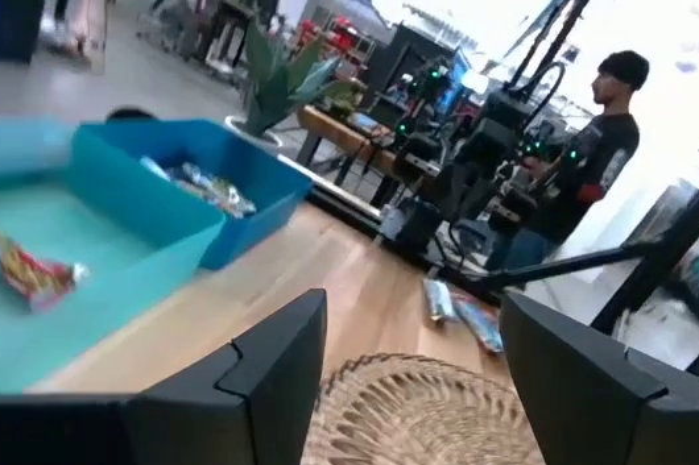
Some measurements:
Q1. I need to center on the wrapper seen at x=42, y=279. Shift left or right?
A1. left

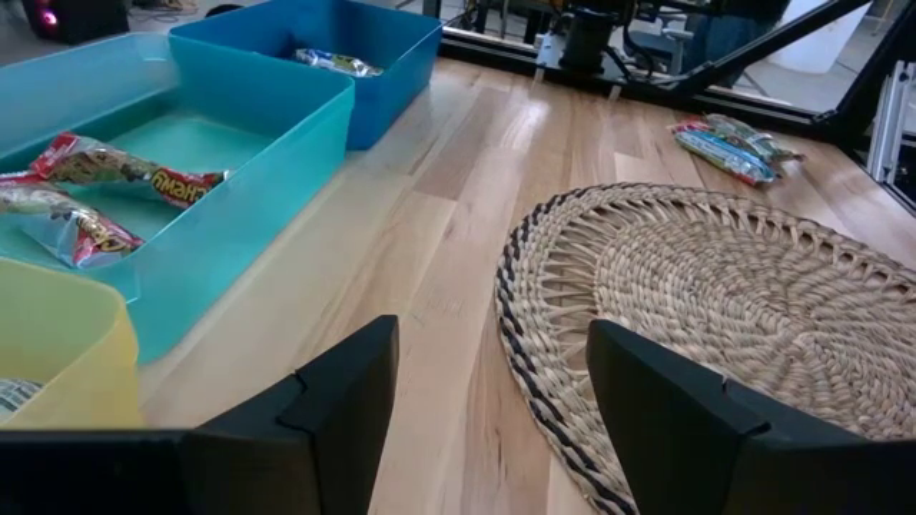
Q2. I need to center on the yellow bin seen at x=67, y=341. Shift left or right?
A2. left

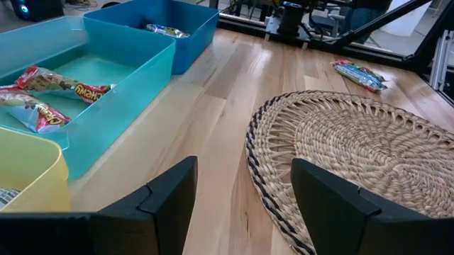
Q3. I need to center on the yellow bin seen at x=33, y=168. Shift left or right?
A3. left

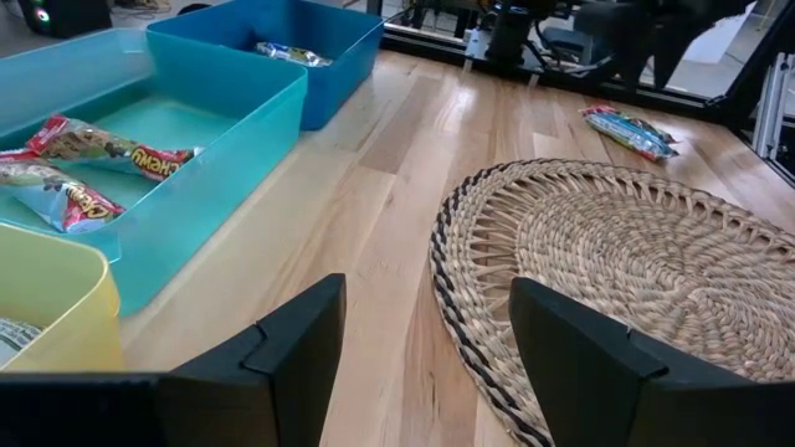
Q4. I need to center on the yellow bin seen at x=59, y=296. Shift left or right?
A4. left

